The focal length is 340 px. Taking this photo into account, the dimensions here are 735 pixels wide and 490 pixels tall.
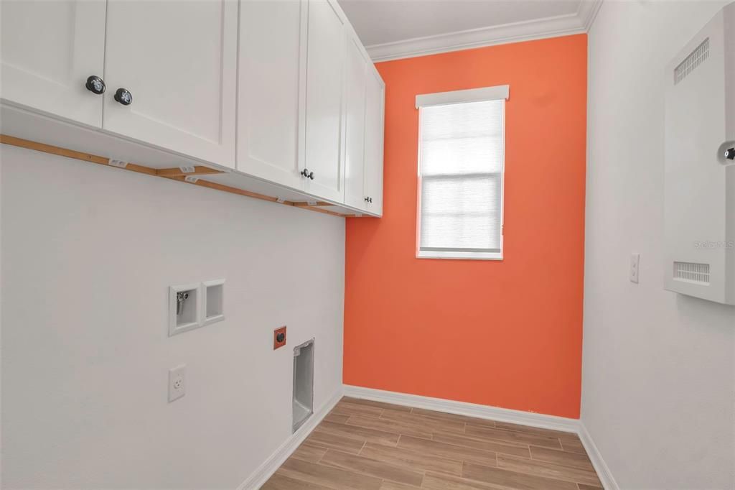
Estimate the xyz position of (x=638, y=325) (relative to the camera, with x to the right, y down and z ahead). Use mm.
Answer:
(1195, 353, 1502)

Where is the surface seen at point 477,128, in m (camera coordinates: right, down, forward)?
(0.84, -0.89, 2.59)

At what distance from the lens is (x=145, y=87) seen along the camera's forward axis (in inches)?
32.5

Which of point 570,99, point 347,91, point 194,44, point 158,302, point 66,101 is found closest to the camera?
point 66,101

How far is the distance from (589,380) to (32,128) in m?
2.81

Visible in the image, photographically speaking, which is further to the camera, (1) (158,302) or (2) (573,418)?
(2) (573,418)

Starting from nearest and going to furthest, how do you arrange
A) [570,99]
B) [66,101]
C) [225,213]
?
[66,101] < [225,213] < [570,99]

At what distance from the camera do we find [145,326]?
1.16 meters

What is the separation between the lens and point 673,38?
4.14ft

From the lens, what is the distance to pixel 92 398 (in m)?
1.01

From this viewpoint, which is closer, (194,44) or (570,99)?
(194,44)

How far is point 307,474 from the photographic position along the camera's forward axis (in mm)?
1864

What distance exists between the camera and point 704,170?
0.98m

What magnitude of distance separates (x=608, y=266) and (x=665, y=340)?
71 centimetres

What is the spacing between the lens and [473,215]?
8.56ft

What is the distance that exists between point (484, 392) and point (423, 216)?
1.41 meters

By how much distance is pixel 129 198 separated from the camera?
1106 millimetres

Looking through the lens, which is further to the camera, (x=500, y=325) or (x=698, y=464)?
(x=500, y=325)

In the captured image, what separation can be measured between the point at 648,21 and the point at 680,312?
1.25 meters

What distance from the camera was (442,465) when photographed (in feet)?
6.46

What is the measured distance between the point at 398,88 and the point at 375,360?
7.33 ft

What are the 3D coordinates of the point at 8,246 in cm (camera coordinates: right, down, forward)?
(-86, 0, 82)

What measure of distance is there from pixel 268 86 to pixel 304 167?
377mm
